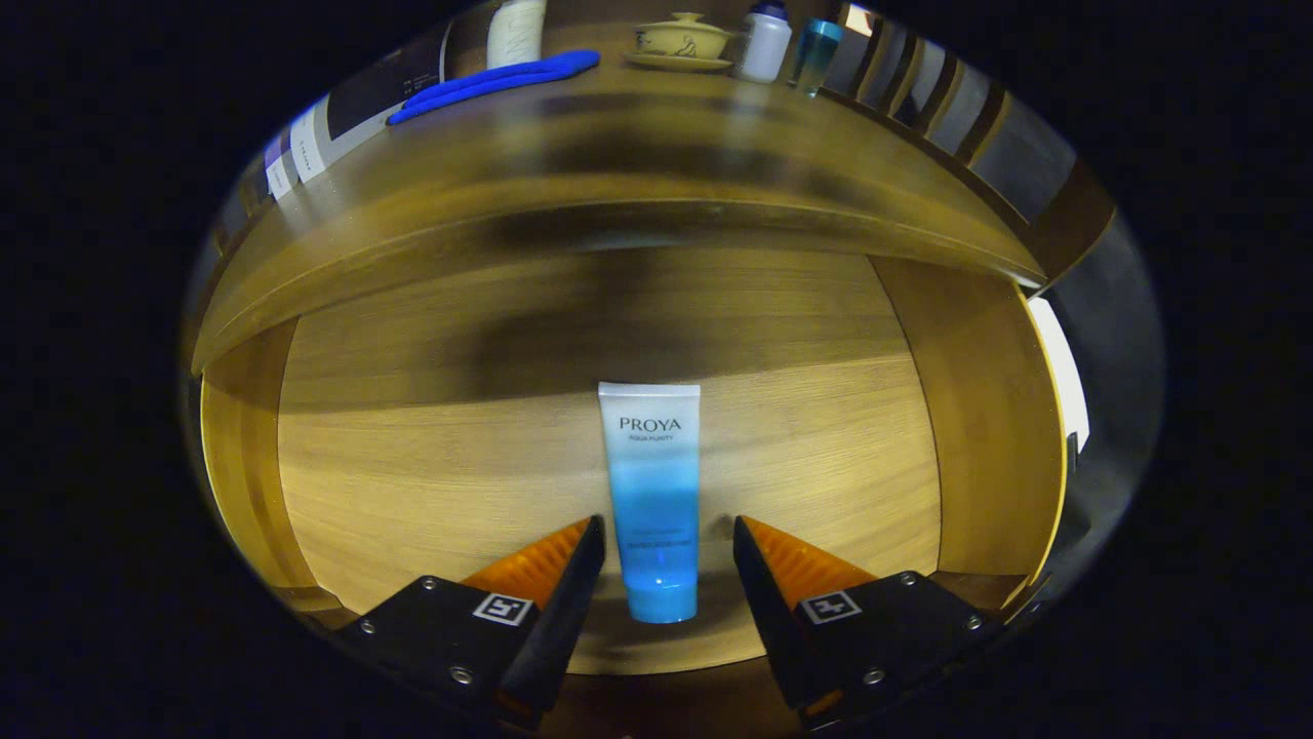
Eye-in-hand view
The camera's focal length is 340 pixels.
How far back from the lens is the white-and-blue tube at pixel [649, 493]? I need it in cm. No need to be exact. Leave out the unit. 13
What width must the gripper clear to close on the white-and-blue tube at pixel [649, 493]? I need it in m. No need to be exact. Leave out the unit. 0.04
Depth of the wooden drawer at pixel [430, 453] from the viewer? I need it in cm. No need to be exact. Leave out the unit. 14
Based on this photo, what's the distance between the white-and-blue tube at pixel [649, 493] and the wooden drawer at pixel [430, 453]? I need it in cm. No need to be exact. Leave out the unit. 11
